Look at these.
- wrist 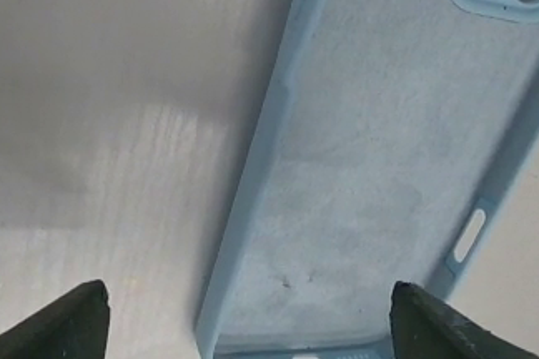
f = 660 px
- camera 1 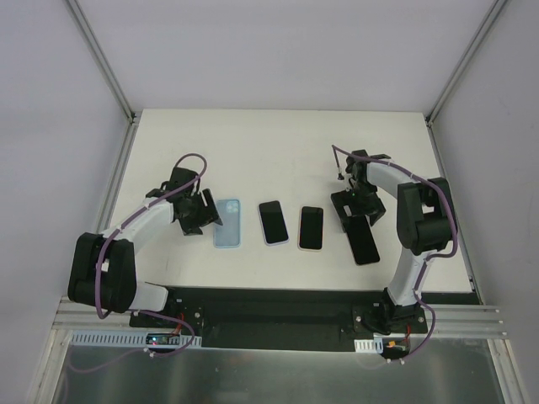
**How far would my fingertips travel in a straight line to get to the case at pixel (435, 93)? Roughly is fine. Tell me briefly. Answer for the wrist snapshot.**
It's 7 cm.

